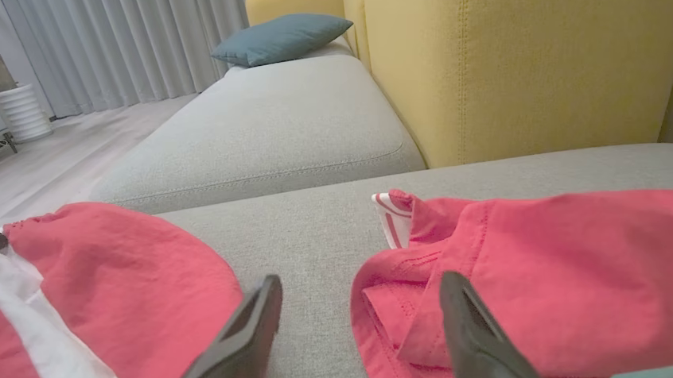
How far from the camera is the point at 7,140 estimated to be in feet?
9.13

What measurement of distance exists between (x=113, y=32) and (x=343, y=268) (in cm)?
403.6

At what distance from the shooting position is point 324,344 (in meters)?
0.20

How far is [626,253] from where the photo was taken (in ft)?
0.49

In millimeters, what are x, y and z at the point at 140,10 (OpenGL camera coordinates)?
(-1603, 1446, -3526)

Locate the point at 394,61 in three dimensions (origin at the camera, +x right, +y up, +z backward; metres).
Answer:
(0.125, 0.266, -0.877)

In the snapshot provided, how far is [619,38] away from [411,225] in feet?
1.39

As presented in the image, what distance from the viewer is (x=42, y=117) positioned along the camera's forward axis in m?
3.16

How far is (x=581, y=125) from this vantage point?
514 millimetres

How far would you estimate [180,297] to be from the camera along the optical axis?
8.52 inches

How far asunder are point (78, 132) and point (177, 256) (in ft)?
11.14

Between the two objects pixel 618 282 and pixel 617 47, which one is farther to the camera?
pixel 617 47

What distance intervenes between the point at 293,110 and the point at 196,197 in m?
0.27

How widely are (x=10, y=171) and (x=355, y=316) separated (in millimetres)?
2867

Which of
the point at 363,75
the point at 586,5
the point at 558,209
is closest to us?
the point at 558,209

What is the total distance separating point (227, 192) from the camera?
1.959 feet

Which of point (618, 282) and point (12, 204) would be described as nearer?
point (618, 282)

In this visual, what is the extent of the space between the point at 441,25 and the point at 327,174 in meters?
0.24

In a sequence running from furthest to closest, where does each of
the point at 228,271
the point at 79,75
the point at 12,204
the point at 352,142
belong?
1. the point at 79,75
2. the point at 12,204
3. the point at 352,142
4. the point at 228,271

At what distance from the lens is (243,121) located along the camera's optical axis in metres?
0.75

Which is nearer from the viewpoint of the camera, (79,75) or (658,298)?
(658,298)

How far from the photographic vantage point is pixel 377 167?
602mm

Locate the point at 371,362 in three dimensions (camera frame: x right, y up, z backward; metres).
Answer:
(0.016, -0.081, -0.173)
